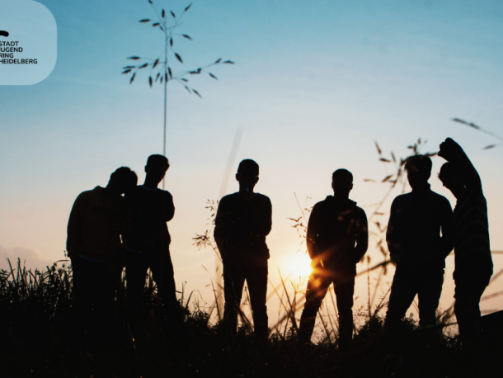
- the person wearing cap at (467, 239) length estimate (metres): 1.93
